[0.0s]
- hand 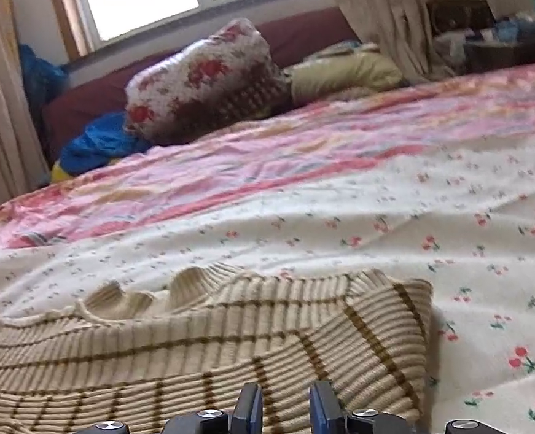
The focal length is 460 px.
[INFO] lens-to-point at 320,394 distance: 0.115 m
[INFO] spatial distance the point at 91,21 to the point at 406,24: 1.649 m
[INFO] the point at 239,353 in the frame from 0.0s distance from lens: 0.248 m
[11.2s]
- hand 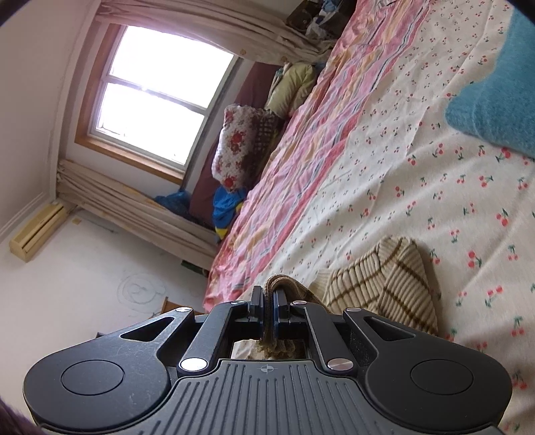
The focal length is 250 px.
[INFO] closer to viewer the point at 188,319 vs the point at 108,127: the point at 188,319
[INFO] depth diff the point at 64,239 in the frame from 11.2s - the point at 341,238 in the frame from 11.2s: 1.546 m
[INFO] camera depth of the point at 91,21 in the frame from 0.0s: 2.277 m
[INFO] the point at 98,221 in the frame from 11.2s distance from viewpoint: 2.328 m
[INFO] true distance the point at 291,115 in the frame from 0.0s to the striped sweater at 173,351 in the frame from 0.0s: 0.847 m
